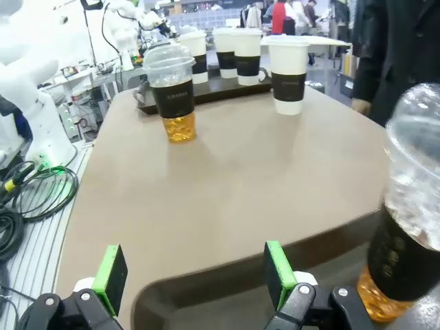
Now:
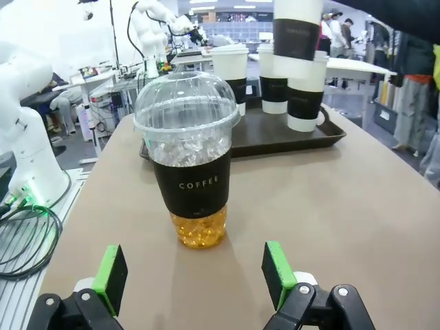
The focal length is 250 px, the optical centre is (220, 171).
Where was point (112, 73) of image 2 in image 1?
[89, 71]
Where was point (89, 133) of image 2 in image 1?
[72, 130]
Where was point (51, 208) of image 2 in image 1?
[66, 167]
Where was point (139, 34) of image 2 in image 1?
[113, 32]
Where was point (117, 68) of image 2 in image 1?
[94, 65]
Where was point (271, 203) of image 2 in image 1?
[224, 120]
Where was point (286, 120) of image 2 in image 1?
[238, 80]
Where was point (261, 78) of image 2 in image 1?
[218, 53]
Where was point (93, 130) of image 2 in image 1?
[77, 124]
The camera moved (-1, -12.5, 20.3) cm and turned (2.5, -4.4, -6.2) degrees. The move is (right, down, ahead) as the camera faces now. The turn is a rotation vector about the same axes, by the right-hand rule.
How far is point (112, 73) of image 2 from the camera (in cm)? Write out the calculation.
Same point in image 1: (89, 71)
Lens distortion: too large to triangulate
Depth ≈ 204.8 cm
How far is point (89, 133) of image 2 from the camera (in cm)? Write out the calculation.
Same point in image 1: (72, 130)
Lens distortion: too large to triangulate
Depth ≈ 269.4 cm
